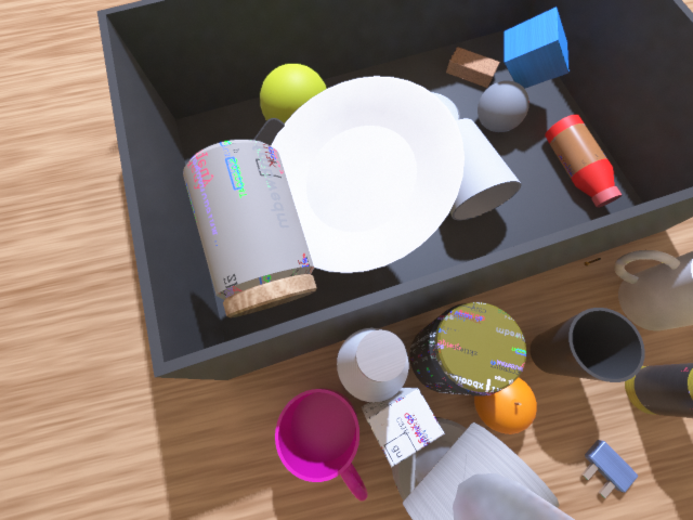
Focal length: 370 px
**Estimate the true distance between the charger at pixel (609, 468) and the cup at pixel (593, 345).
[A] 0.063 m [B] 0.130 m**
B

**Determine whether pixel (478, 63) is positioned at a distance of less than 0.3 m from the camera.
[A] Yes [B] No**
B

**Is the distance from the camera to the ball at pixel (502, 106) greater than the distance to the cup at pixel (593, 345)?
[A] No [B] Yes**
B

**Compute the depth of the bottle at pixel (584, 159) in camera coordinates.
[A] 0.479 m [B] 0.101 m [C] 0.220 m**
A

**Need depth of the charger at pixel (609, 468) from the camera.
[A] 0.729 m [B] 0.392 m**
B

**Which has the lower depth value, pixel (387, 48) or pixel (532, 362)?
[A] pixel (387, 48) [B] pixel (532, 362)**
B

**How far away from the viewer does pixel (443, 441) sit?
[A] 0.802 m [B] 0.176 m [C] 0.375 m [D] 1.714 m**
C

